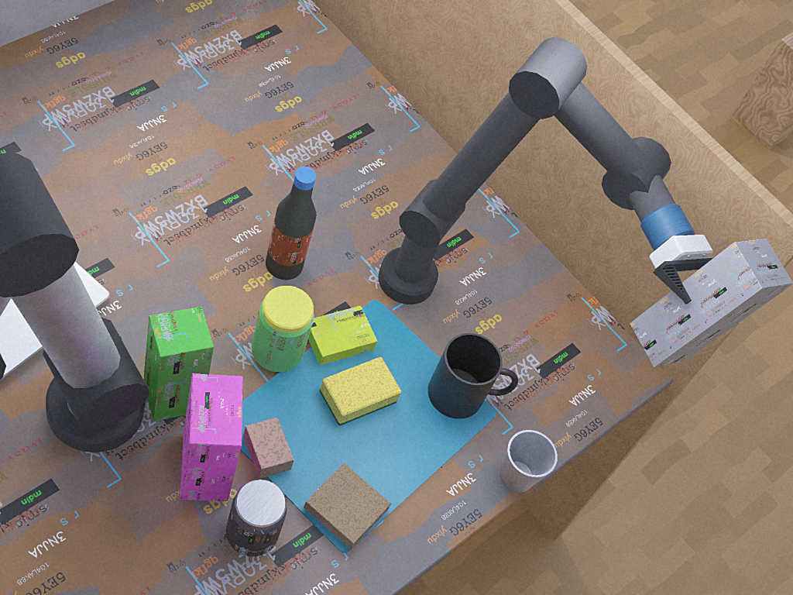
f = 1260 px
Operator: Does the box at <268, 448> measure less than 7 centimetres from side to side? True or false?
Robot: true
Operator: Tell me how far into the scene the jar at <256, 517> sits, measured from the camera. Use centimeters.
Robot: 164
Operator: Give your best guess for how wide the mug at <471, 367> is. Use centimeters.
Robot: 13
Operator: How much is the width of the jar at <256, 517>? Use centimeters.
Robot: 7
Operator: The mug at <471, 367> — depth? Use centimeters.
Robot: 193
